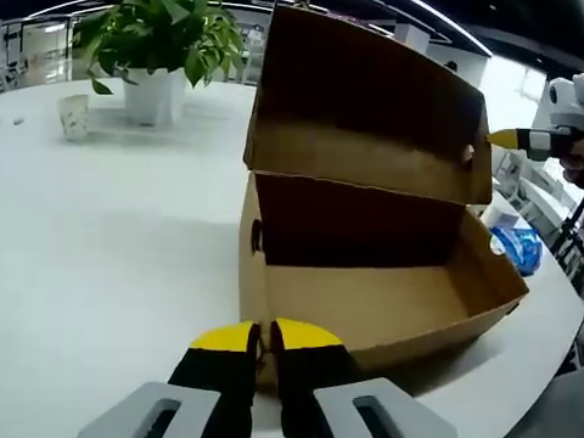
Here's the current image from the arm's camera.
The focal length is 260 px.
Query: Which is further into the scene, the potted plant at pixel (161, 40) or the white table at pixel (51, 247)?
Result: Comparing how far the potted plant at pixel (161, 40) and the white table at pixel (51, 247) are from the camera, the farther is the potted plant.
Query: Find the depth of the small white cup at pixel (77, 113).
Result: Measured from the camera, the small white cup at pixel (77, 113) is 32.4 cm away.
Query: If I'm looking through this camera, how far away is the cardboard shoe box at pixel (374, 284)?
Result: From the lens, the cardboard shoe box at pixel (374, 284) is about 25.7 cm away.
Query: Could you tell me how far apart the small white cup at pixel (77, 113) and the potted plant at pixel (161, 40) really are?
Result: A straight line from the small white cup at pixel (77, 113) to the potted plant at pixel (161, 40) would be 21.2 cm long.
